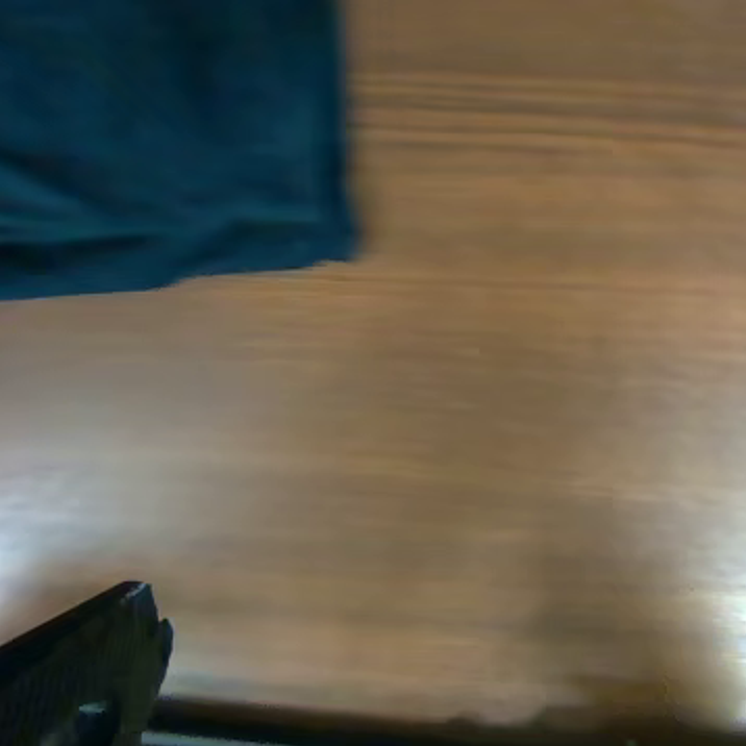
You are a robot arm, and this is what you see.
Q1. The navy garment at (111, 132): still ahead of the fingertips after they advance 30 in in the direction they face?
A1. No.

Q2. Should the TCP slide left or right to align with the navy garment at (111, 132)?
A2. Left.

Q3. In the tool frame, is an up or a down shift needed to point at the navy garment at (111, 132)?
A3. Up.

